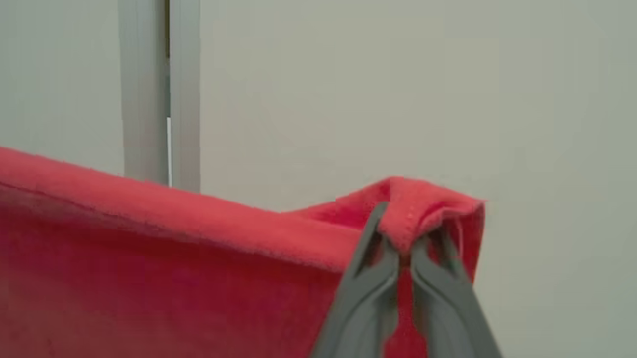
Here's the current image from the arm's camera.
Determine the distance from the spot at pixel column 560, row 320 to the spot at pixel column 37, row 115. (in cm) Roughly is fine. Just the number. 59
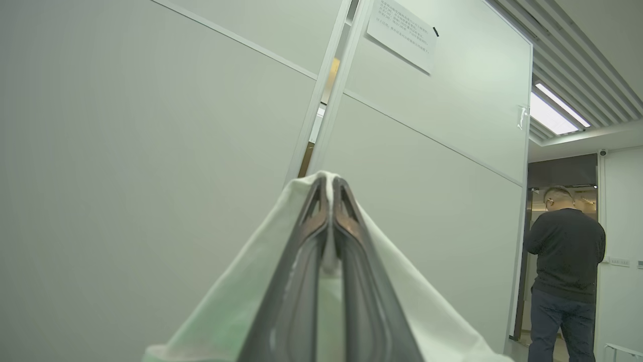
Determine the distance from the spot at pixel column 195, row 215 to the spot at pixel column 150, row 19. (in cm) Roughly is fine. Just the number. 49
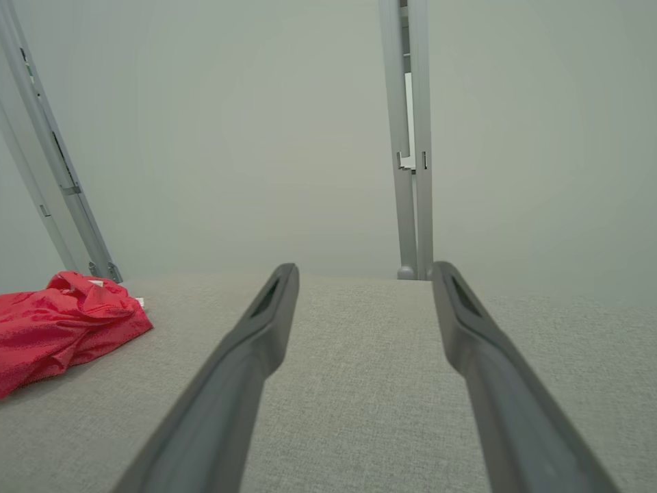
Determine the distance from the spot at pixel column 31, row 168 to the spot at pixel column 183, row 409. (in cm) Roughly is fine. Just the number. 126
